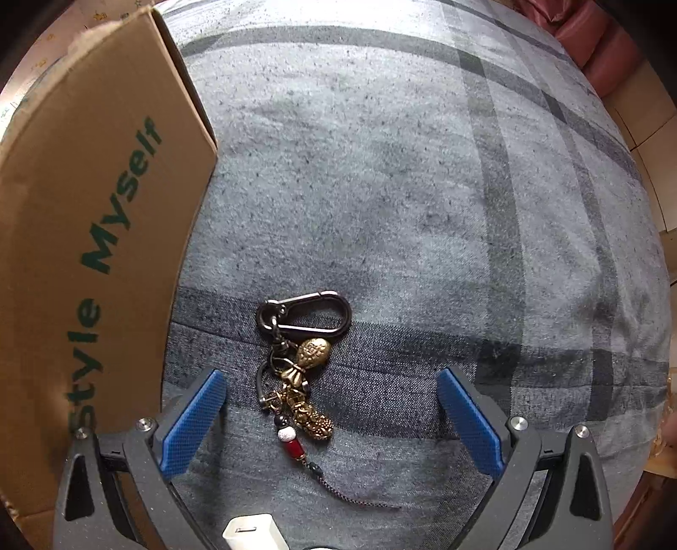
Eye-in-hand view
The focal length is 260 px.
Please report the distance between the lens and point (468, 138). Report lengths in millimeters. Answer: 139 mm from the camera.
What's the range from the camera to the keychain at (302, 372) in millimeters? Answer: About 116 mm from the camera.
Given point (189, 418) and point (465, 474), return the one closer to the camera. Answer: Point (189, 418) is closer to the camera.
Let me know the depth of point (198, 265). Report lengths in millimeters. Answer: About 124 mm.
